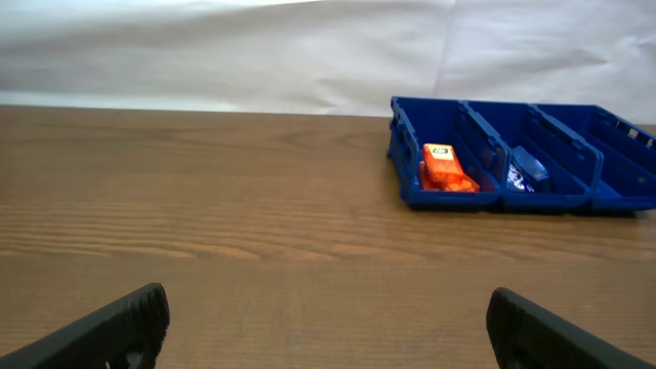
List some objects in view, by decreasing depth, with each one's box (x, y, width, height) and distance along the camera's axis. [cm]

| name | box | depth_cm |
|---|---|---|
| blue plastic bin | [387, 97, 121, 111] | 47.0 |
| blue plastic bin | [537, 105, 119, 105] | 40.3 |
| blue packet | [511, 146, 39, 47] | 39.8 |
| blue packet | [506, 163, 29, 30] | 38.9 |
| orange snack packet | [423, 144, 42, 43] | 38.1 |
| blue plastic bin | [468, 101, 133, 110] | 37.7 |

